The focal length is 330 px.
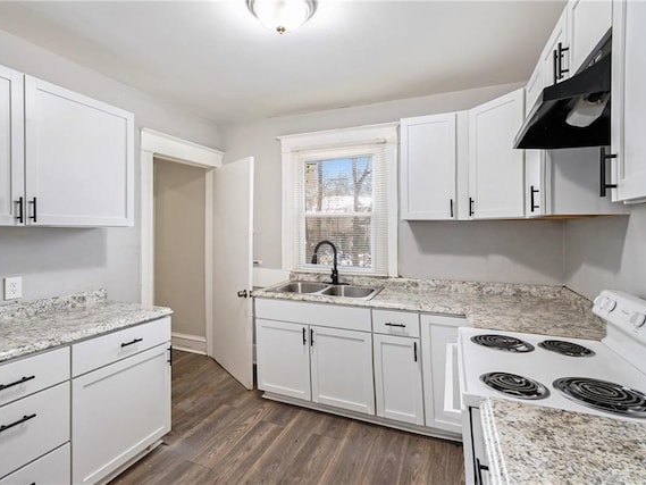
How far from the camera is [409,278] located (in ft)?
9.23

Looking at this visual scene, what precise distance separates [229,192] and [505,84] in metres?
2.40

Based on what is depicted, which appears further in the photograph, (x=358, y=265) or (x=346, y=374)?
(x=358, y=265)

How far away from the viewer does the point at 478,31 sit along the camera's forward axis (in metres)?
1.88

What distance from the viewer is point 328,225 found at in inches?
124

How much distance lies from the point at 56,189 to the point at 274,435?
1975 millimetres

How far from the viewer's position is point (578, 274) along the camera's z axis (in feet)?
6.94

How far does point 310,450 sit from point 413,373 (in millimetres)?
814

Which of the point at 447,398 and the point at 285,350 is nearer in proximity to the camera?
the point at 447,398

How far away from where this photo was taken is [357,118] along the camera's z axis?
2995mm

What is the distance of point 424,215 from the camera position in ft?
8.14

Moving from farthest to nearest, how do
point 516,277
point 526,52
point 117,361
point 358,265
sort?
point 358,265 → point 516,277 → point 526,52 → point 117,361

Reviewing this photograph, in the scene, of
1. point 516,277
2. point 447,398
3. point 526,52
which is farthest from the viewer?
point 516,277

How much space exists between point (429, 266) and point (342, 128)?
1.42 metres

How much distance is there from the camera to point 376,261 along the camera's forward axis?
2.96 meters

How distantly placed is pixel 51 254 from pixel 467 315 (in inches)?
101

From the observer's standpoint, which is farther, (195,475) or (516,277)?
(516,277)

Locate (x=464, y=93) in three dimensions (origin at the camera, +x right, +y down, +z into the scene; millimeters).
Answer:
(1118, -1172, 2660)

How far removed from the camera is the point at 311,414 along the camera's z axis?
2.52 metres

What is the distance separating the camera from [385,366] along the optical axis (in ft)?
7.48

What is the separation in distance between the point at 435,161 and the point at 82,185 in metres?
2.26

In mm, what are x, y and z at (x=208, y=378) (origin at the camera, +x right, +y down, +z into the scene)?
(-1057, 1256, 3066)

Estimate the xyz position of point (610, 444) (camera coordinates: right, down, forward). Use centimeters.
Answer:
(64, 45, 76)
